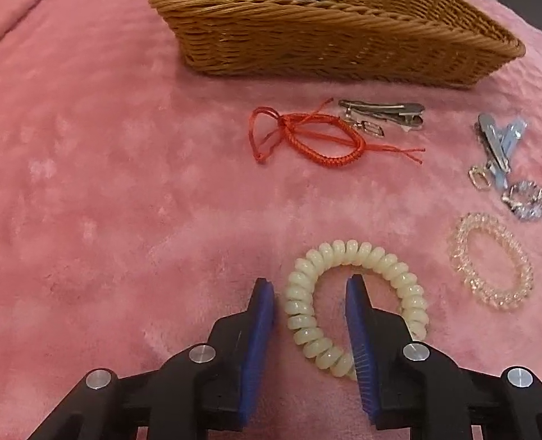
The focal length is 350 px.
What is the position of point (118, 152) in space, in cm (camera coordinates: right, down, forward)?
(-7.8, -3.3, 16.1)

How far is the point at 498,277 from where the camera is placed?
136 mm

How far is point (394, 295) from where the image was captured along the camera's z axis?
12.8 cm

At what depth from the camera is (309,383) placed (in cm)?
10.6

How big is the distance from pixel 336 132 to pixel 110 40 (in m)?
0.202

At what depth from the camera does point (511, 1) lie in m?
1.400

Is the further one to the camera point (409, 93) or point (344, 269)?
point (409, 93)

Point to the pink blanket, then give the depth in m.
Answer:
(58, 197), 0.140 m

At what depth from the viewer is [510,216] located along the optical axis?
0.533 ft

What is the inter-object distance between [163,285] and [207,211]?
38mm

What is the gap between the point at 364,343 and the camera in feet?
0.278

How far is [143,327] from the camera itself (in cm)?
11.2

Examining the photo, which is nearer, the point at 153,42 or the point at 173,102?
the point at 173,102

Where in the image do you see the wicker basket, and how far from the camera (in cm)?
(328, 27), 17.3 cm

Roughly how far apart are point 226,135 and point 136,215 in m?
0.065

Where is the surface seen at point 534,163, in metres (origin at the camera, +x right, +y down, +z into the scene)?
(0.194, -0.041, 0.199)

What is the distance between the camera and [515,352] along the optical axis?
113mm

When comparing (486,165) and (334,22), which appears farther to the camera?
(486,165)

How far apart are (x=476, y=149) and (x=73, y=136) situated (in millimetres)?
246
